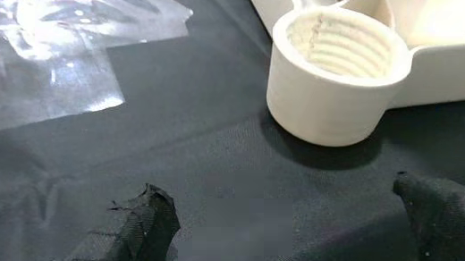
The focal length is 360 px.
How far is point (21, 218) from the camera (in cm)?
12.8
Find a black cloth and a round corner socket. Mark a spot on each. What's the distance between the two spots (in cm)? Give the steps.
Black cloth: at (294, 256), depth ≈ 13.7 cm
Round corner socket: at (340, 66), depth ≈ 18.0 cm
Offset in the image plane ≈ 8.6 cm
Depth offset = 18.0 - 13.7 = 4.3 cm
Straight-line distance = sqrt(offset in the image plane^2 + depth offset^2) = sqrt(8.6^2 + 4.3^2) = 9.6 cm
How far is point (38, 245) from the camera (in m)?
0.12
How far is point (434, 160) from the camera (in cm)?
17.7
